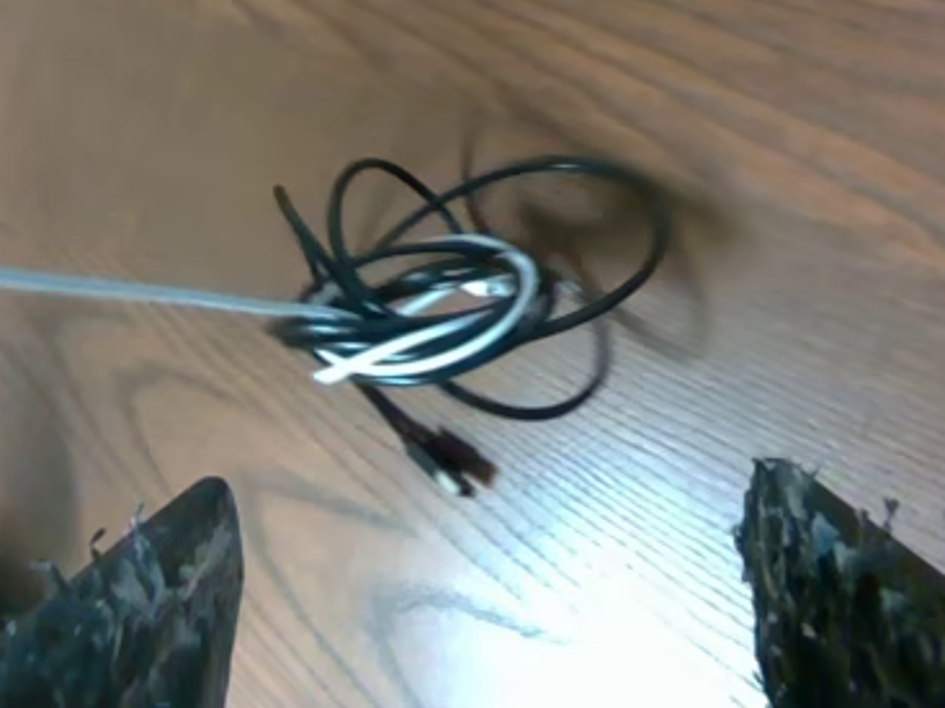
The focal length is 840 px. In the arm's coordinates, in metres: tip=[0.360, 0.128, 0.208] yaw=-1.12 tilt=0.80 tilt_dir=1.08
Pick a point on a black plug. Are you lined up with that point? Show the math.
Black plug: pixel (457, 459)
Spot straight below the gripper: (813, 466)
Gap right in the image: about -0.143 m
Gap up in the image: about -0.002 m
Image right, in the arm's axes = (cos(yaw), sin(yaw)) = (cos(-1.12), sin(-1.12)) = (0.436, -0.900)
Image up, in the arm's axes = (-sin(yaw), cos(yaw)) = (0.900, 0.436)
Move = gap right * image right + gap up * image up = -0.143 * (0.436, -0.900) + (-0.002) * (0.900, 0.436) = (-0.064, 0.128) m
New position = tip + move = (0.360, 0.128) + (-0.064, 0.128) = (0.296, 0.256) m
Length of the move = sqrt((-0.064)^2 + 0.128^2) = 0.143 m
Lined up (within 0.02 m)? 0.143 >= 0.02, so no
